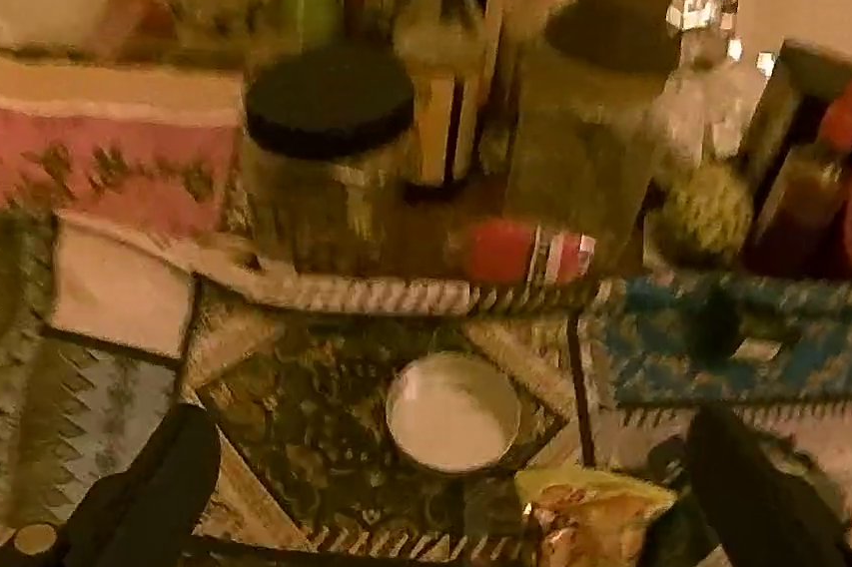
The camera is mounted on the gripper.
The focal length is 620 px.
Toward the small metal bowl seen at (452, 426), the crinkly snack wrapper must move in the image in this vertical direction: up.
For the small metal bowl seen at (452, 426) to get to the crinkly snack wrapper, it must be dragged across the image to the right.
